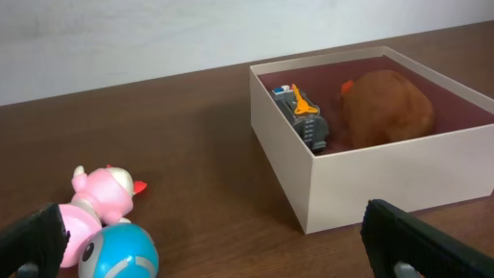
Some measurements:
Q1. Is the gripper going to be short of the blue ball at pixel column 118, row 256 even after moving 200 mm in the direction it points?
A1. No.

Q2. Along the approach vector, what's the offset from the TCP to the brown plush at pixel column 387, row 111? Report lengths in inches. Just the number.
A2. 8.9

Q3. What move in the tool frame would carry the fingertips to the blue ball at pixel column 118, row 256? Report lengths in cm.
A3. left: 6.9; down: 12.0; forward: 8.0

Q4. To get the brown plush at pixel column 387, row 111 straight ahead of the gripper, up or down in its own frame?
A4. down

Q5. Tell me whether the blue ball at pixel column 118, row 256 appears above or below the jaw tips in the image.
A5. Below.

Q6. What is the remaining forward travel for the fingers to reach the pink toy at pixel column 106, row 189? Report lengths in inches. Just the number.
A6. 6.6

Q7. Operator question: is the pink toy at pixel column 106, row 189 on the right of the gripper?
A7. No.

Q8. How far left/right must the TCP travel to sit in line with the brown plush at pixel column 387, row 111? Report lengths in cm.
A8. right: 18.2

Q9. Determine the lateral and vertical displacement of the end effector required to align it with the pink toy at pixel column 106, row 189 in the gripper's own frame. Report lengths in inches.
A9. left: 4.2; down: 5.2

